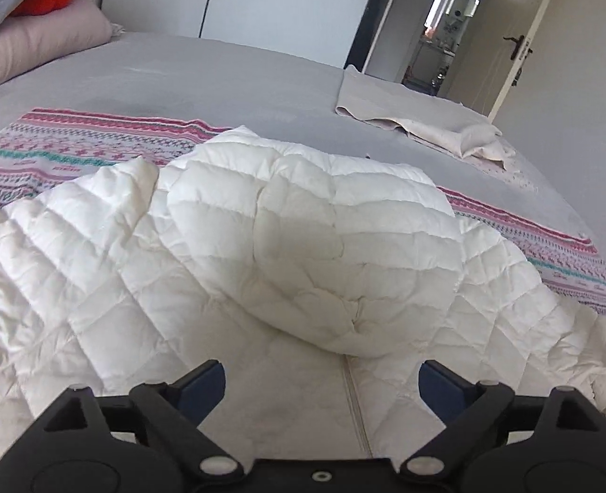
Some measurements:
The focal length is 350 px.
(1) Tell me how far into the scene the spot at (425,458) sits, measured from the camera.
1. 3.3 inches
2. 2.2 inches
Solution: 2. 2.2 inches
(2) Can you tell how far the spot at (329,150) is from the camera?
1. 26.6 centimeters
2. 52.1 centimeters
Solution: 2. 52.1 centimeters
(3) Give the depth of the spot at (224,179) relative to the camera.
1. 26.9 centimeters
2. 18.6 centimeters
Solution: 1. 26.9 centimeters
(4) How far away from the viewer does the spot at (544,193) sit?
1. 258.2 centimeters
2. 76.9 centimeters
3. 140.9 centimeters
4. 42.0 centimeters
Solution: 2. 76.9 centimeters
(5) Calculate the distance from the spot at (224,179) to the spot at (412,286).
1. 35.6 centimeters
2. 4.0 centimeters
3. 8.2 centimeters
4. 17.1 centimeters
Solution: 4. 17.1 centimeters
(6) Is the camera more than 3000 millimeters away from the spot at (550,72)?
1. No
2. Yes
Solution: 1. No
